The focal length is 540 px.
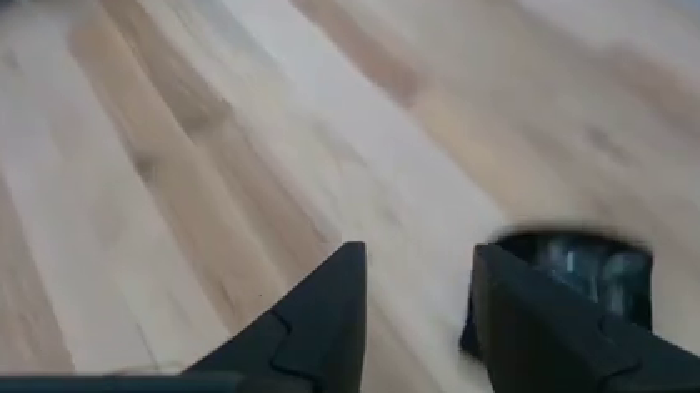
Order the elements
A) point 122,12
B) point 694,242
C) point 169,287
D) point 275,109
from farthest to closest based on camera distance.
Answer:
point 122,12
point 275,109
point 169,287
point 694,242

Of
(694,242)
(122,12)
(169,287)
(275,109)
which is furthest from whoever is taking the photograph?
(122,12)

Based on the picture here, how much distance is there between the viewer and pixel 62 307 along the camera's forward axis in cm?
34.8

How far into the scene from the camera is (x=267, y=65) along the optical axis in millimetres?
411

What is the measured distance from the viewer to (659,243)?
0.294 meters

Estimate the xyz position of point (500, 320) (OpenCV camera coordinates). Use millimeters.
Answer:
(25, 20, 88)

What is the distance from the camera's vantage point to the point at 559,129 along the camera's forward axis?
336mm

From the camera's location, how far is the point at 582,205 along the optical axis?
0.311 meters

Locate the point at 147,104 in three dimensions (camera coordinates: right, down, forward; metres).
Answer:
(-0.156, -0.072, 0.420)

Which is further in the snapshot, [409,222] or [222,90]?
[222,90]

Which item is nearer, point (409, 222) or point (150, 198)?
point (409, 222)

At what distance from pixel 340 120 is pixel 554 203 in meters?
0.149

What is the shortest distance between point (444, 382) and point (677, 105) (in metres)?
0.224

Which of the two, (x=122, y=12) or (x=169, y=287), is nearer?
(x=169, y=287)

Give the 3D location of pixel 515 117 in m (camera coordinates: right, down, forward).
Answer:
(0.108, -0.051, 0.345)

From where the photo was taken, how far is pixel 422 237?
0.320 m

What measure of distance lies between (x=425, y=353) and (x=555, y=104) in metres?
0.180

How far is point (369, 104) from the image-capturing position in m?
0.372

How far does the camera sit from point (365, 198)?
33.8 cm

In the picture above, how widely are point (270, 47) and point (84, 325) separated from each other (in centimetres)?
23.4

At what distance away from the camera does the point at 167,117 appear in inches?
16.09

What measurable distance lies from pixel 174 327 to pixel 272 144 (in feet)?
0.437

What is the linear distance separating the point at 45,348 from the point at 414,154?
25.5 centimetres
